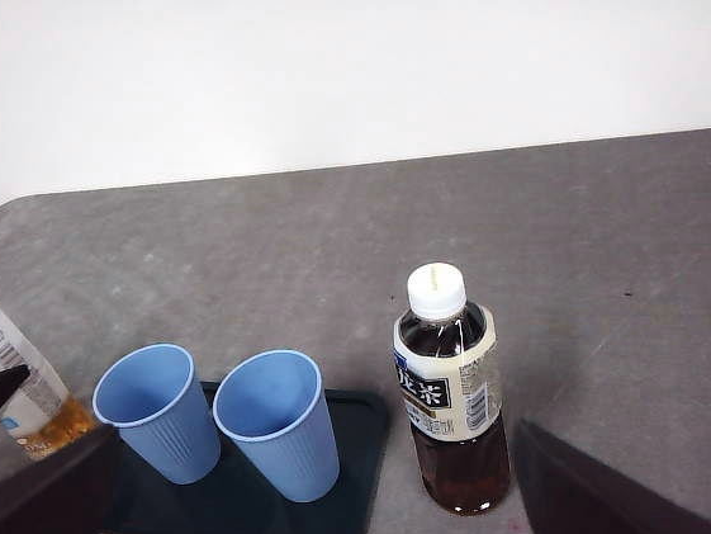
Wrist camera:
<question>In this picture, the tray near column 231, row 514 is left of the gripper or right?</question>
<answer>left</answer>
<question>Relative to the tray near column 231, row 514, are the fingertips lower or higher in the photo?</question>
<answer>Higher.</answer>
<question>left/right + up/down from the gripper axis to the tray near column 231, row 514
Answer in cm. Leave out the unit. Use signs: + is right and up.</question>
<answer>-7, -26</answer>
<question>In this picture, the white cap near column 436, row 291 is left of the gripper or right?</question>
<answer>right</answer>
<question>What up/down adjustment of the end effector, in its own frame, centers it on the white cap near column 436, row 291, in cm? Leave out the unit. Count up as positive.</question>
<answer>-3</answer>
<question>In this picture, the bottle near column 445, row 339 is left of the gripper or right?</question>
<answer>right</answer>
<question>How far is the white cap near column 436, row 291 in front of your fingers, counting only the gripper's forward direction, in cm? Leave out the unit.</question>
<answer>19</answer>
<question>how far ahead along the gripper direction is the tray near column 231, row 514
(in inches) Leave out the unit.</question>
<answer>11</answer>
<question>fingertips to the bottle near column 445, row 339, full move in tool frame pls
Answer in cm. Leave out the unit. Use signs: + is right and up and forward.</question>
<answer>7, -6, 18</answer>
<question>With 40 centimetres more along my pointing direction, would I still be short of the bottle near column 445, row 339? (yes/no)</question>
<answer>No.</answer>
